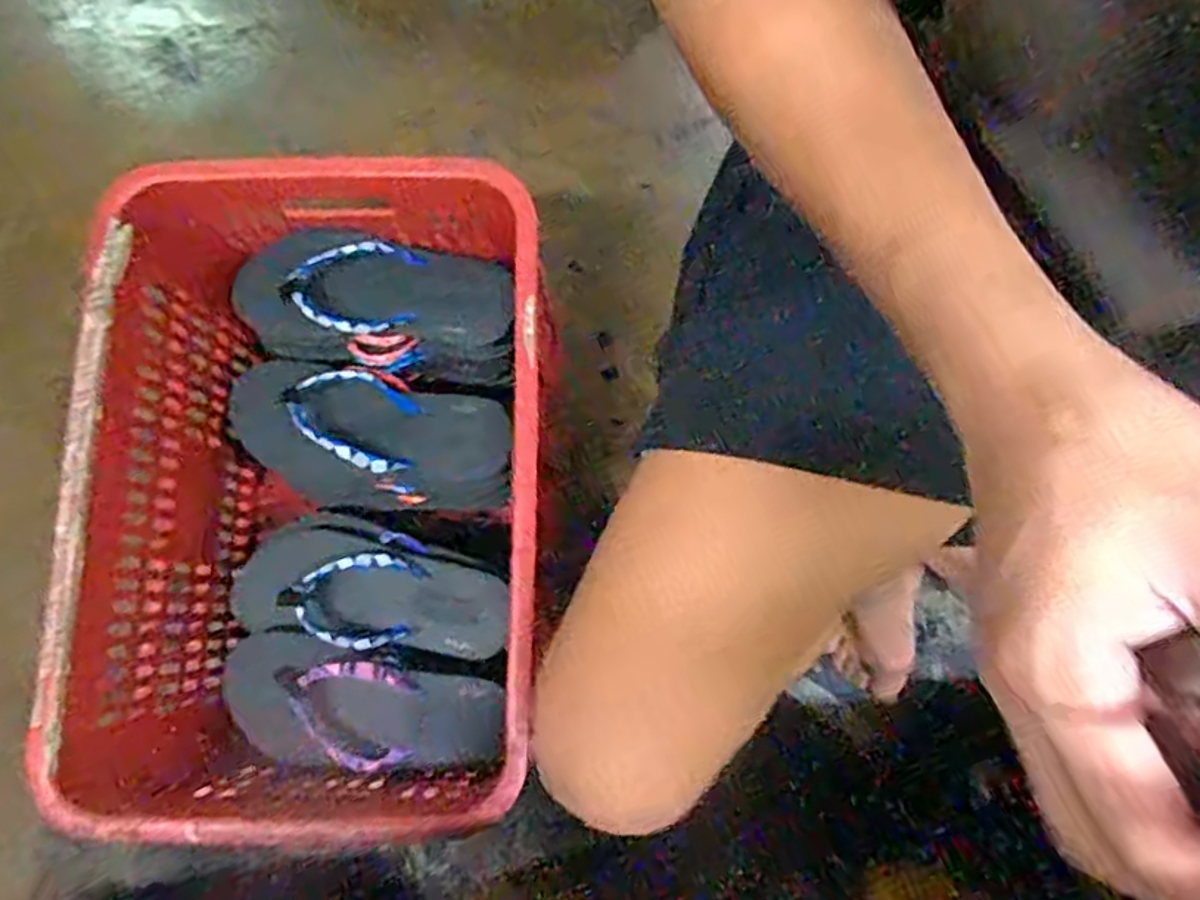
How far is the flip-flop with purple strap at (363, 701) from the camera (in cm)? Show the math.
Endpoints: (222, 690), (504, 725)
Actual span ~ 23.7 cm
Span in the image = sqrt((504 - 222)**2 + (725 - 690)**2) = 284 px
Focal length ~ 840 px
Depth = focal length * actual span / span in the image = 840 * 23.7 / 284 = 70.1 cm
